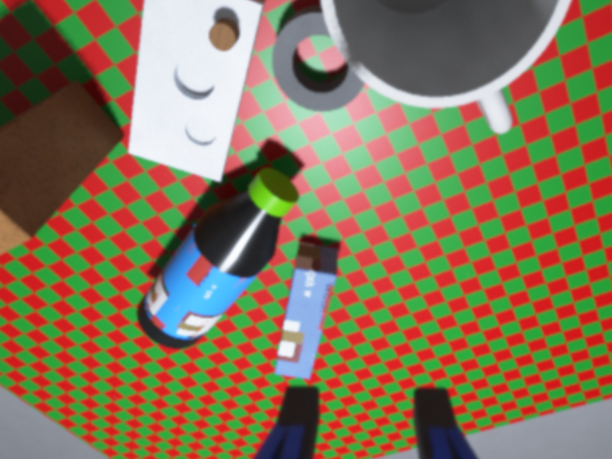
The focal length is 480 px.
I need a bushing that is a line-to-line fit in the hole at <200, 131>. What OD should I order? about 2.0 centimetres
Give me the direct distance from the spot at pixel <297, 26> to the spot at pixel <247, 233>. about 12.6 centimetres
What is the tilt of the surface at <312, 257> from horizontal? about 90 deg
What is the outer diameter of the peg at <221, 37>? about 1.4 centimetres
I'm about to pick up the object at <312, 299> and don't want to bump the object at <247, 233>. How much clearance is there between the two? about 1.7 centimetres
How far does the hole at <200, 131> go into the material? about 0.4 centimetres
